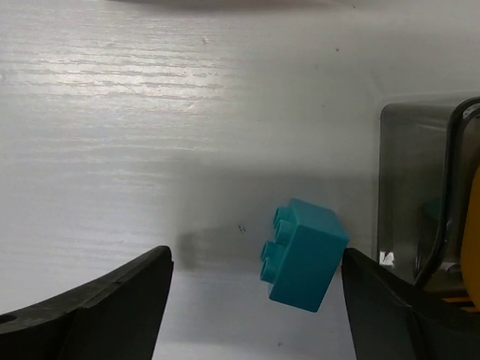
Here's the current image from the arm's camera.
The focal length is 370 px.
### For a two-finger grasp, how wide is the small teal square brick?
I'd estimate 2.8 cm.

### Could you tell me how long the small teal square brick is in the real world?
About 4.0 cm, I think.

